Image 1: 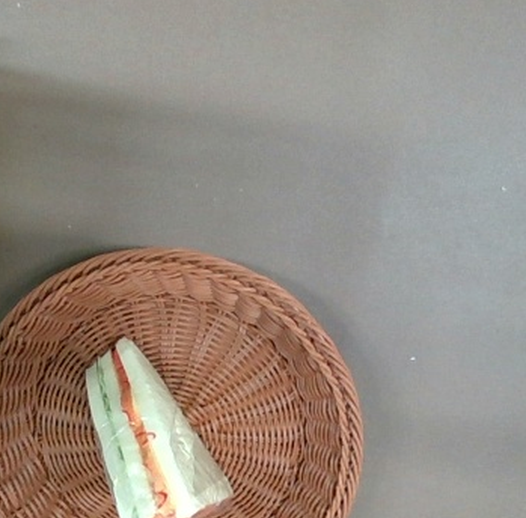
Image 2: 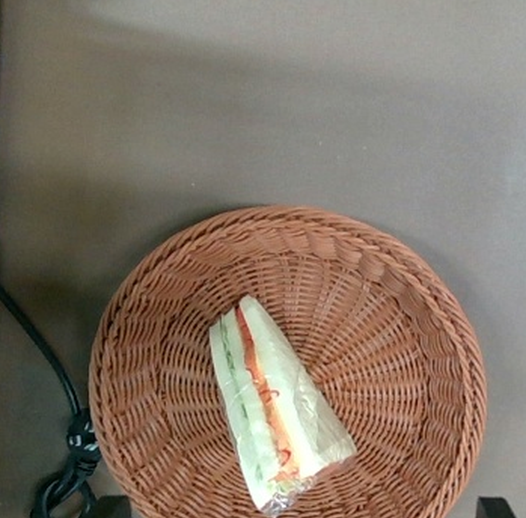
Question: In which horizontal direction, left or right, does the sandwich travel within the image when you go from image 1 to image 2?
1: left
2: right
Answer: 2

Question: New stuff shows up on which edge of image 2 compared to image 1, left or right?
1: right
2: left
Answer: 2

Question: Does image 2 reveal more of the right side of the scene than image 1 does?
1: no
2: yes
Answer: 1

